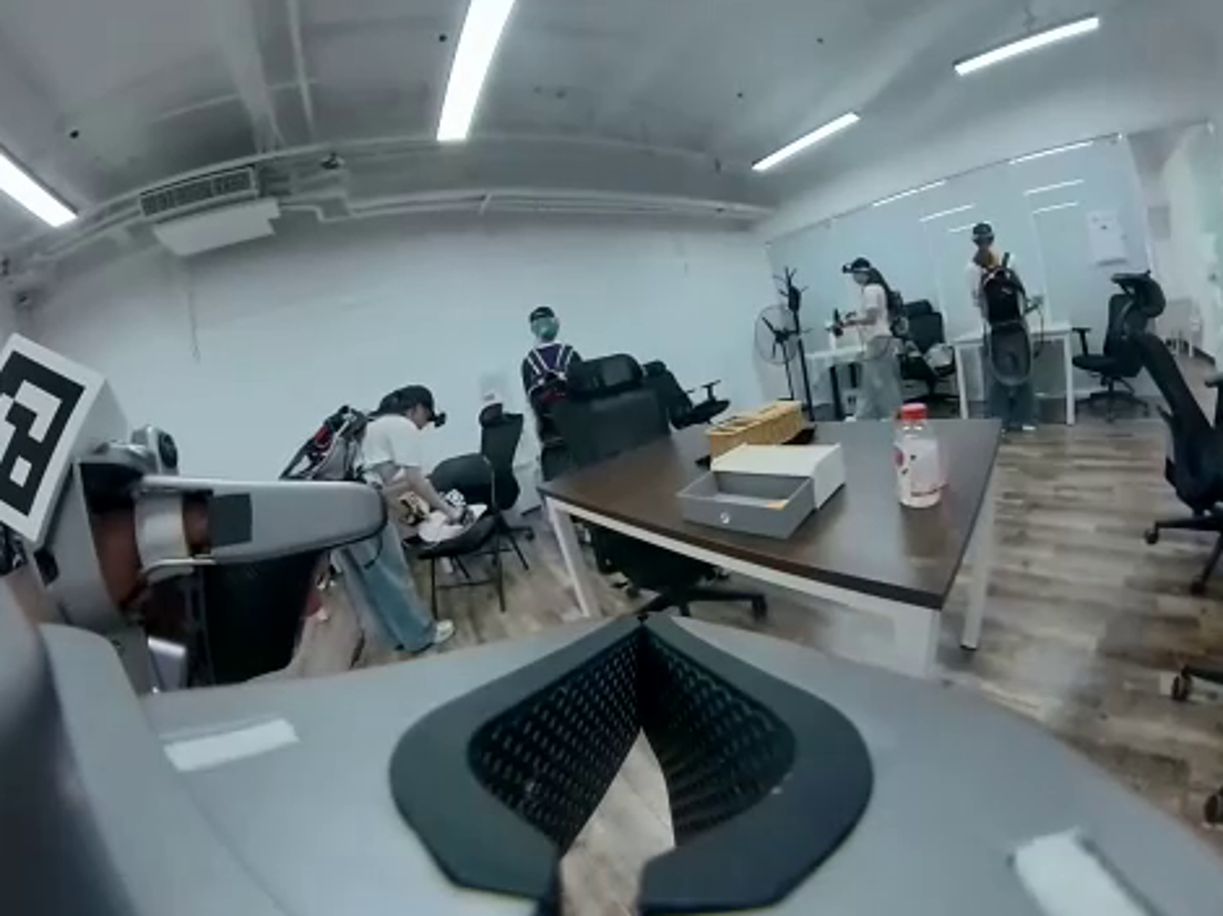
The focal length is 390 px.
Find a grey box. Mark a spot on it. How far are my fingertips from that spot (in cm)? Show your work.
Where the fingertips would meet: pixel (626, 610), depth ≈ 10.7 cm
Grey box: pixel (719, 506), depth ≈ 69.6 cm
Forward = object depth - fingertip depth = 69.6 - 10.7 = 58.9 cm
Right of the fingertips ≈ 13.2 cm
Down from the fingertips ≈ 9.2 cm
Total distance = sqrt(forward^2 + right^2 + down^2) = sqrt(58.9^2 + 13.2^2 + 9.2^2) = 61.1 cm
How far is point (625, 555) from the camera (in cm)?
124.4
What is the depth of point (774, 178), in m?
4.61
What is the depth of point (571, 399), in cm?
160.0
